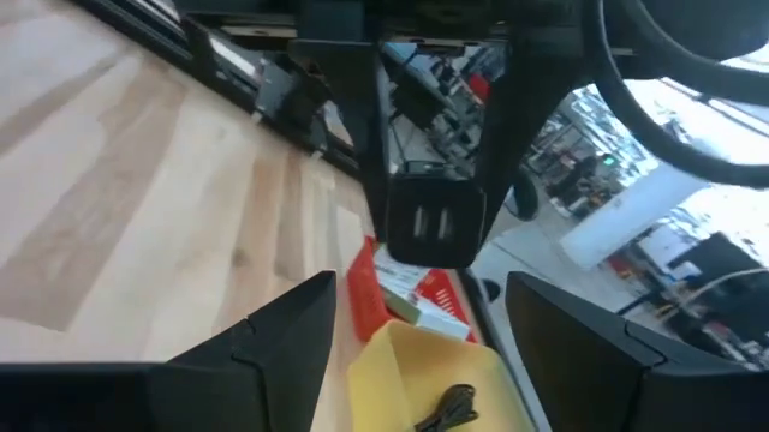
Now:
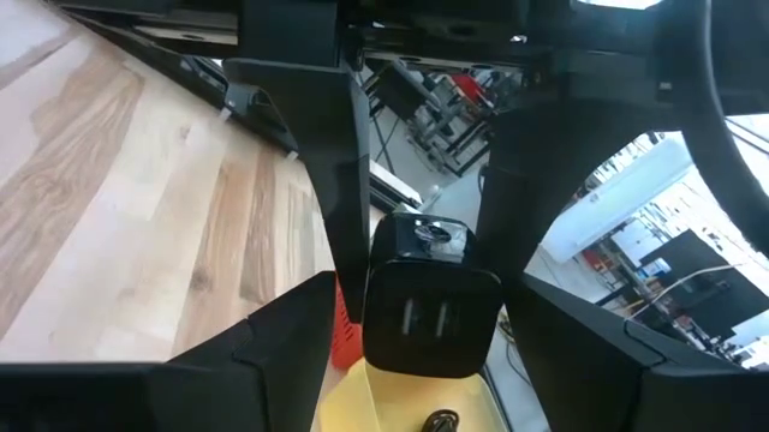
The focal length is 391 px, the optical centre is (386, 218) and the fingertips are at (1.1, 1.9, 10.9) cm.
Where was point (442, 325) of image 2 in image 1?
[443, 229]
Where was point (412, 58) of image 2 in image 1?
[418, 39]
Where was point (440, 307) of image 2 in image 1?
[441, 213]
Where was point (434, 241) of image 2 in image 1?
[435, 168]
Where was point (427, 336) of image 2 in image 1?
[432, 238]
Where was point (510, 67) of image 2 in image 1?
[492, 43]
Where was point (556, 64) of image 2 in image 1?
[521, 36]
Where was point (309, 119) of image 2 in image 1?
[347, 84]
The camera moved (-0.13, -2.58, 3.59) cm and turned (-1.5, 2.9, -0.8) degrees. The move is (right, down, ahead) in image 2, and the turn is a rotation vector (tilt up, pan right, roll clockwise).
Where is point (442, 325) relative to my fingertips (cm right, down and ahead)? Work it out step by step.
Same point in image 1: (443, 229)
Lens distortion: small
Corrected for the turn = (443, 229) rotated by (1.5, -2.9, 0.8) degrees = (423, 219)
Parallax in y = 219 - 325 = -106 px
Pixels from centre = 219 - 218 = 1 px
Depth = (focal length * move down - pixels from centre * move ahead) / parallax = (391 * (-2.58) - 1 * 3.59) / (-106) = (-1008.78 - 3.59) / (-106) = -1012.37 / (-106) = 9.6 cm
Right of the camera = (x - centre x) * depth / focal length = (442 - 386) * 9.6 / 391 = 1.4 cm
Down from the camera = (y - centre y) * depth / focal length = (325 - 218) * 9.6 / 391 = 2.6 cm
From the fingertips = (right, down, depth) - fingertips = (1.4, 2.6, 9.6) - (1.1, 1.9, 10.9) = (0.3, 0.7, -1.3) cm
Is that point where the fingertips would close? yes
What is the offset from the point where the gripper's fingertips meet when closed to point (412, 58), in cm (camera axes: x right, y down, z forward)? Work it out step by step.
Same point in image 1: (418, 39)
Lens distortion: small
Corrected for the turn = (418, 39) rotated by (1.5, -2.9, 0.8) degrees = (401, 27)
Parallax in y = 27 - 58 = -31 px
Pixels from centre = 27 - 218 = -191 px
Depth = (focal length * move down - pixels from centre * move ahead) / parallax = (391 * (-2.58) - (-191) * 3.59) / (-31) = (-1008.78 - (-685.69)) / (-31) = -323.09 / (-31) = 10.4 cm
Right of the camera = (x - centre x) * depth / focal length = (412 - 386) * 10.4 / 391 = 0.7 cm
Down from the camera = (y - centre y) * depth / focal length = (58 - 218) * 10.4 / 391 = -4.3 cm
From the fingertips = (right, down, depth) - fingertips = (0.7, -4.3, 10.4) - (1.1, 1.9, 10.9) = (-0.4, -6.2, -0.5) cm
Is that point where the fingertips would close? no
